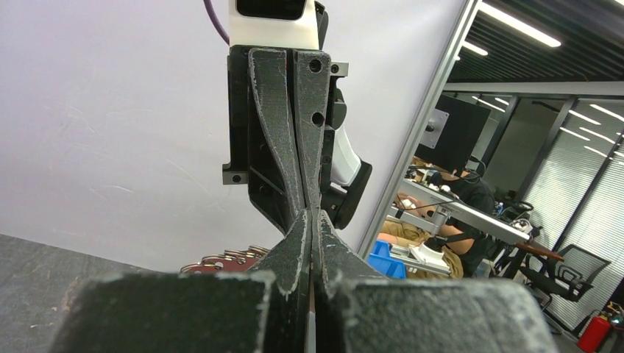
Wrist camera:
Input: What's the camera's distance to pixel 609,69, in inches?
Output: About 142.3 in
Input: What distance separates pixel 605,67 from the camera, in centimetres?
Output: About 359.2 cm
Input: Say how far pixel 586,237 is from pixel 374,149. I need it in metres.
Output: About 4.198 m
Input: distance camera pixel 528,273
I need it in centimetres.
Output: About 342.1 cm
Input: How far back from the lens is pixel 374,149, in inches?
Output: About 33.2 in
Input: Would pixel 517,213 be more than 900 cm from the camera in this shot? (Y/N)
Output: N
